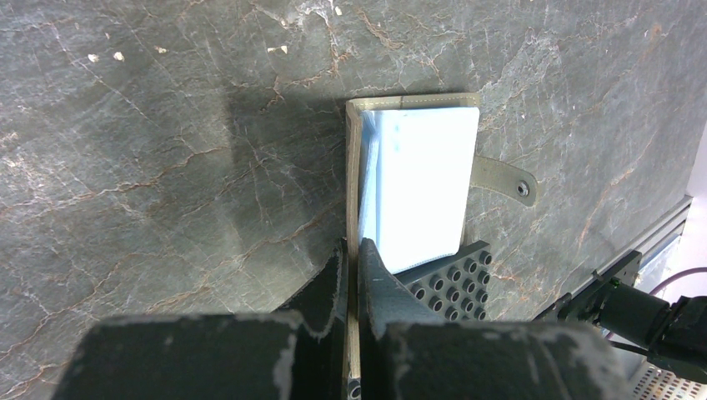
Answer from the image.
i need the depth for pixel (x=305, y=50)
15.8 centimeters.
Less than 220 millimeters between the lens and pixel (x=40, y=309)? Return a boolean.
True
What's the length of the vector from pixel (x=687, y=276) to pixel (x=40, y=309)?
87.8 centimeters.
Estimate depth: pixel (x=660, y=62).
37.3 centimeters.
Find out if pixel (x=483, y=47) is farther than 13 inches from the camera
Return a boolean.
False
